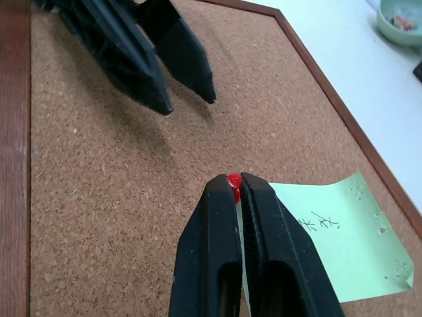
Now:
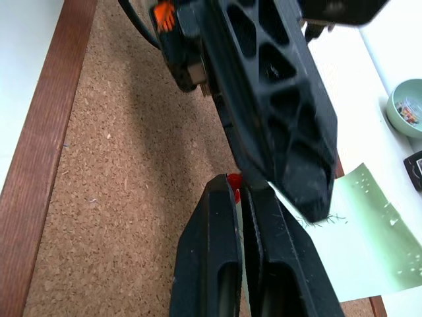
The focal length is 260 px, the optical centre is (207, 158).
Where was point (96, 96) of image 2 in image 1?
[53, 98]
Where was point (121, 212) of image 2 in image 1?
[106, 195]
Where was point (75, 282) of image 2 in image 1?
[75, 269]
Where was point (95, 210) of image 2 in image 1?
[78, 200]
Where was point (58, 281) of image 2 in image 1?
[57, 271]
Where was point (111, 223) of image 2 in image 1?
[98, 208]
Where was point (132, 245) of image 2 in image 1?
[124, 223]
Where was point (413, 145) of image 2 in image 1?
[418, 52]
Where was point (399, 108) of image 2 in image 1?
[391, 20]
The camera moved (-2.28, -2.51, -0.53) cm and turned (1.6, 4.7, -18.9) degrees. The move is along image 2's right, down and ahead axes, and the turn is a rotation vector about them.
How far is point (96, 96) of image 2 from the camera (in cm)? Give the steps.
Same point in image 1: (53, 98)
Lens distortion: small
With the camera's turn undone = (53, 98) rotated by (-1.6, -4.7, 18.9) degrees = (53, 51)
Shift in y = 51 − 96 = -45 px
Pixels from centre = 51 − 158 = -107 px
Depth = (focal length × move down − pixels from centre × move ahead) / shift = (260 × (-2.51) − (-107) × (-0.53)) / (-45) = (-652.6 − 56.71) / (-45) = -709.31 / (-45) = 15.8 cm
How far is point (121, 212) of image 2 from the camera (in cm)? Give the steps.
Same point in image 1: (106, 195)
Lens distortion: small
With the camera's turn undone = (106, 195) rotated by (-1.6, -4.7, 18.9) degrees = (73, 164)
Shift in x = 73 − 121 = -48 px
Pixels from centre = 73 − 207 = -134 px
Depth = (focal length × move right − pixels from centre × move ahead) / shift = (260 × (-2.28) − (-134) × (-0.53)) / (-48) = (-592.8 − 71.02) / (-48) = -663.82 / (-48) = 13.8 cm
